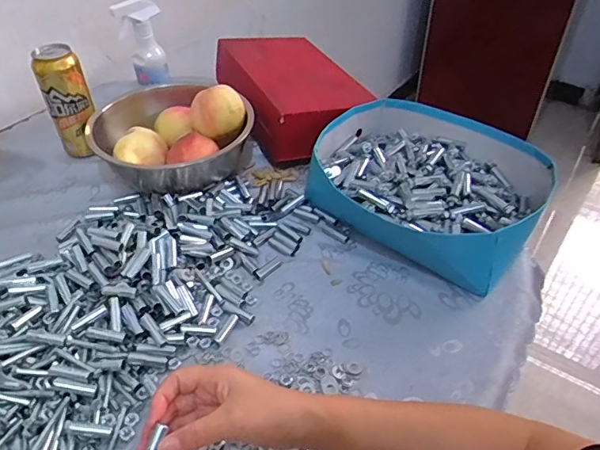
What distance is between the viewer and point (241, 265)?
0.61m

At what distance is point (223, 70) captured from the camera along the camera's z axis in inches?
34.28

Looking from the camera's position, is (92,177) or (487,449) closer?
(487,449)

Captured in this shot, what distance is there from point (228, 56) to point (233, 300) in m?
0.49

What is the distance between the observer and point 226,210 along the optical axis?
0.66m

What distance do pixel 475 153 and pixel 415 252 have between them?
0.23 m

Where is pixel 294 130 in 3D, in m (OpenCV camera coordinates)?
(-0.009, -0.139, 0.702)

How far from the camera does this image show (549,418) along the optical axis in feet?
4.73

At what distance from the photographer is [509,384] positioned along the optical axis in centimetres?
50.4

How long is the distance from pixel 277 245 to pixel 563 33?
203.5 cm

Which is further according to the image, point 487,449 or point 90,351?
point 90,351

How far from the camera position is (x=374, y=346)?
0.53 meters

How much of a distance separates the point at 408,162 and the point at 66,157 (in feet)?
1.79

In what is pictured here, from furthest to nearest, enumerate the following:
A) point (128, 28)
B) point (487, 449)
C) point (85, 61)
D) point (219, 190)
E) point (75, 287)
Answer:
1. point (85, 61)
2. point (128, 28)
3. point (219, 190)
4. point (75, 287)
5. point (487, 449)

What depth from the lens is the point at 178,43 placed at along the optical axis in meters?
1.19

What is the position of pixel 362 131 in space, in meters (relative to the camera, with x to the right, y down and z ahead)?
(0.104, -0.154, 0.788)

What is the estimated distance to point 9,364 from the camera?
47.3 cm

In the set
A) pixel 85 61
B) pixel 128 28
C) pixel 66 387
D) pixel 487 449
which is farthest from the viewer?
pixel 85 61

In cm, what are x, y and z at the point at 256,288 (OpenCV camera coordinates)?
(-5.3, 7.8, 58.5)

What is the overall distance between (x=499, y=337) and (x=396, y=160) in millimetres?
271

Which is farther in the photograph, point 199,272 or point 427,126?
point 427,126

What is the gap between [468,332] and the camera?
0.54 meters

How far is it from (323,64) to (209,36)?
0.53m
